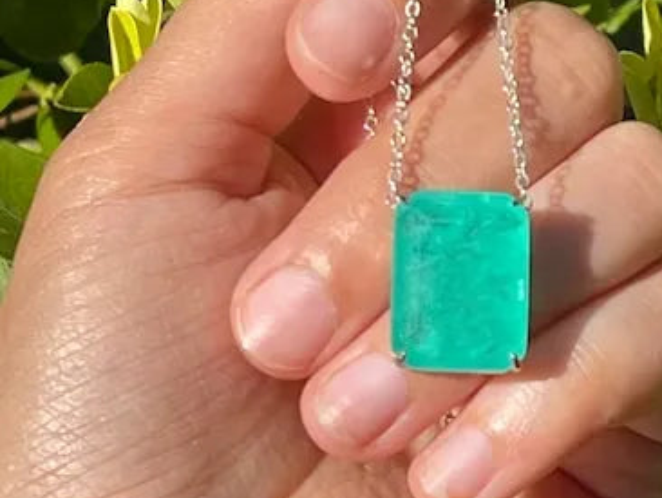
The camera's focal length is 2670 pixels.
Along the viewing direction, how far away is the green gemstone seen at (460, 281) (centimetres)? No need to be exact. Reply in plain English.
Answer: In camera coordinates, the green gemstone seen at (460, 281) has a depth of 34 centimeters.
